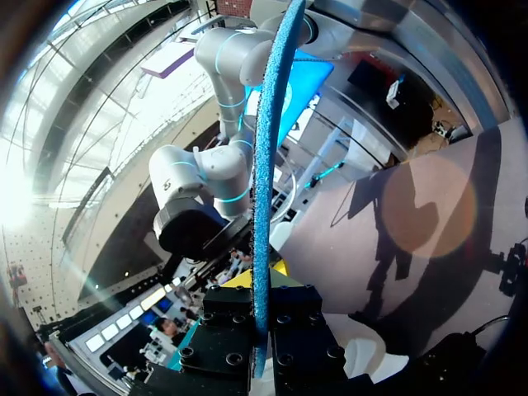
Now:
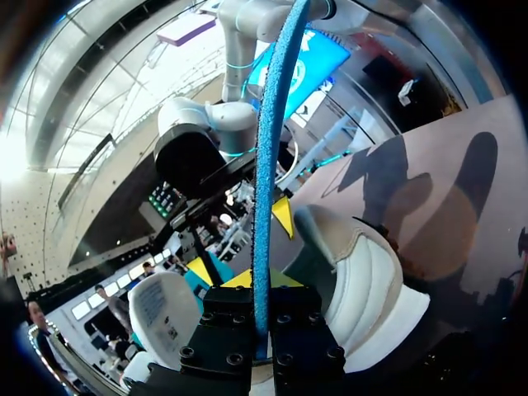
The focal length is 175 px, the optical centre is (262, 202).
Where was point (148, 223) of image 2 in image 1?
[155, 253]
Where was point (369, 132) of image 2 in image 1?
[362, 142]
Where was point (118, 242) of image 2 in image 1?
[126, 273]
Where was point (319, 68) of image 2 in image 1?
[305, 86]
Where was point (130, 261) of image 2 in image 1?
[141, 293]
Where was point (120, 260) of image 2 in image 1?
[131, 292]
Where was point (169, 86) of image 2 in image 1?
[160, 114]
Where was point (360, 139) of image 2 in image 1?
[354, 150]
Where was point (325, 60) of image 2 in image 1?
[310, 77]
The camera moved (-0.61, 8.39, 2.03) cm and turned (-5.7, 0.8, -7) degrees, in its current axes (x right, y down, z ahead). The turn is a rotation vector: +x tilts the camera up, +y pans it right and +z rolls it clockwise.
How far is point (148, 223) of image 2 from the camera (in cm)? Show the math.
Match in image 1: (155, 253)
Lens distortion: too large to triangulate
Depth by eye ≈ 618.3 cm
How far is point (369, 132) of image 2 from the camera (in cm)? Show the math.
Match in image 1: (362, 142)
Lens distortion: too large to triangulate
Depth by eye ≈ 148.1 cm
